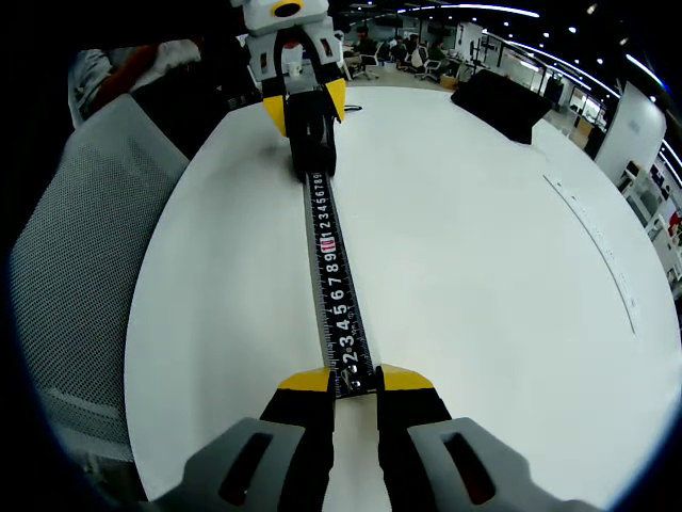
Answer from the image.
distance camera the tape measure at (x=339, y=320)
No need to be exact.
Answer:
13 centimetres.
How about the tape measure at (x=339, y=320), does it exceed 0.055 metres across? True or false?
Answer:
False.
